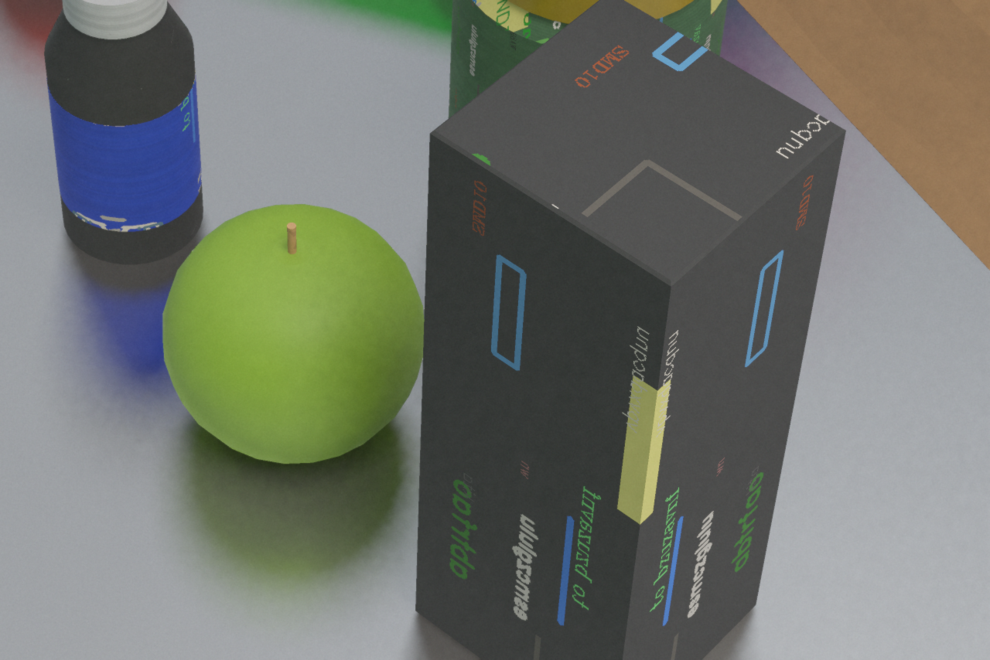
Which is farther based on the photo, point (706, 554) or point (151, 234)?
point (151, 234)

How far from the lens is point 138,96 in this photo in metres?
0.796

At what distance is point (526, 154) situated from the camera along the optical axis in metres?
0.621

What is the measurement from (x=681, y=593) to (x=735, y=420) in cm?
6.1

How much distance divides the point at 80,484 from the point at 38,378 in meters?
0.043

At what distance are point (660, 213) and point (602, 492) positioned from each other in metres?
0.085

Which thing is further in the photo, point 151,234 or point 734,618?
point 151,234

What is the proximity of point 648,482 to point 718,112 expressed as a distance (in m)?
0.089

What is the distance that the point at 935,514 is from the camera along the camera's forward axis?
2.613 feet

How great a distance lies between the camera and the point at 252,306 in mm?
752

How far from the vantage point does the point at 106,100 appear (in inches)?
31.32

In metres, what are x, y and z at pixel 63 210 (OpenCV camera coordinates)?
(-0.133, -0.037, 0.849)

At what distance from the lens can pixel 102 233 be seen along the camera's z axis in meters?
0.839

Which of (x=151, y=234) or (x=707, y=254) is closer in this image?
(x=707, y=254)

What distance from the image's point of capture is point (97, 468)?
795 mm

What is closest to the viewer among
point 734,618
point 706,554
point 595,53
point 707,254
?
point 707,254

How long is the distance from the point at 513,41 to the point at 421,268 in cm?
9.1

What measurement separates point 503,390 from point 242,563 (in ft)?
0.458

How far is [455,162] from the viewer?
625mm

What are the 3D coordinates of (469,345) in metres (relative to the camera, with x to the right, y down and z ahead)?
(-0.006, 0.004, 0.666)

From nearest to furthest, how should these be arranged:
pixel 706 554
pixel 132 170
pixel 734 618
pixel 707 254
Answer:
pixel 707 254
pixel 706 554
pixel 734 618
pixel 132 170

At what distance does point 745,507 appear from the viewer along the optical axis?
718mm

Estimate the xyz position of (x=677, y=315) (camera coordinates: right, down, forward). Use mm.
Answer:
(40, -3, 609)
